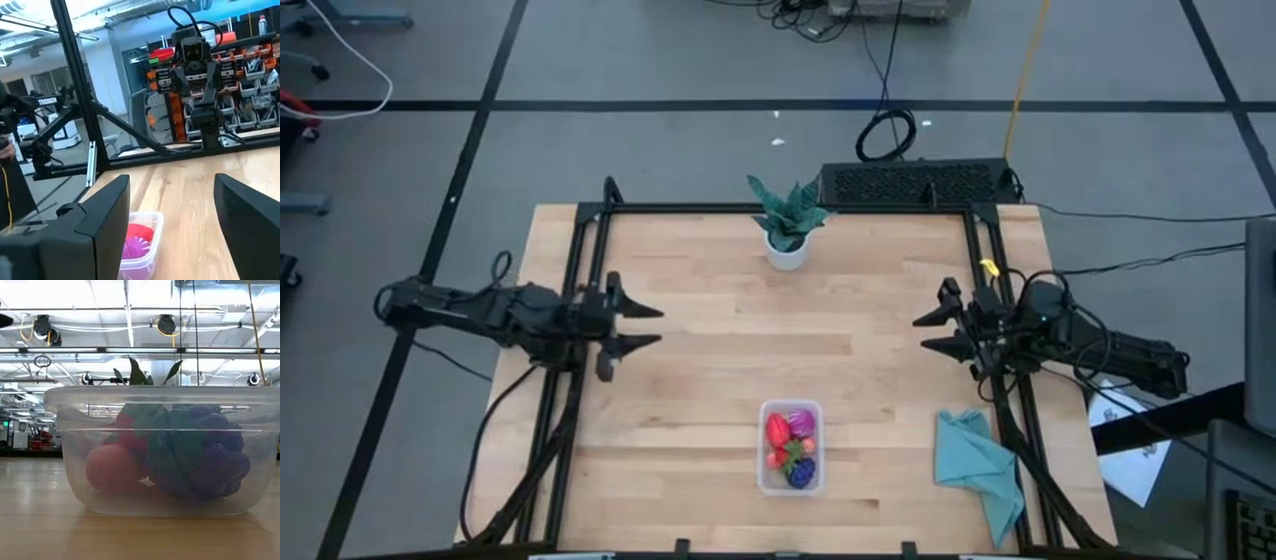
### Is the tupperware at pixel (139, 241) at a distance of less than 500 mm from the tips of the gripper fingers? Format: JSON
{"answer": true}

